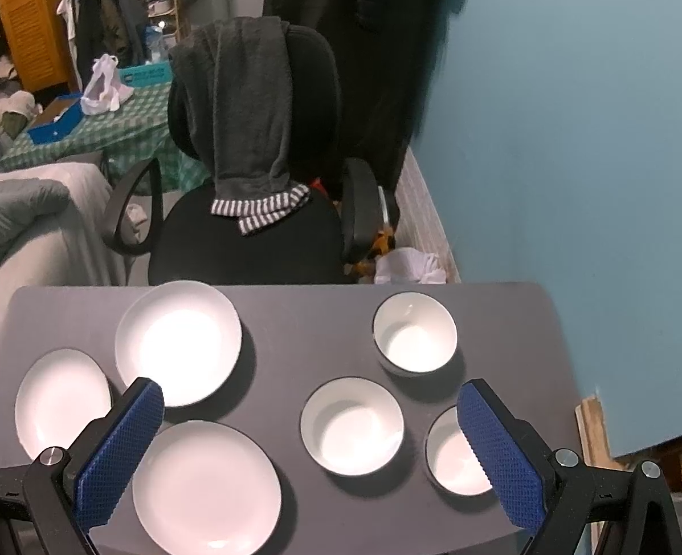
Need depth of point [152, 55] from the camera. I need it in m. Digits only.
1.462
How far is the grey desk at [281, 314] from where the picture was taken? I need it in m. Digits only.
0.466
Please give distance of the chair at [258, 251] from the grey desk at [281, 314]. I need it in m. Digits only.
0.364
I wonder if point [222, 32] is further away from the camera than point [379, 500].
yes
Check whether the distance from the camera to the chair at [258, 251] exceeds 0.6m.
yes
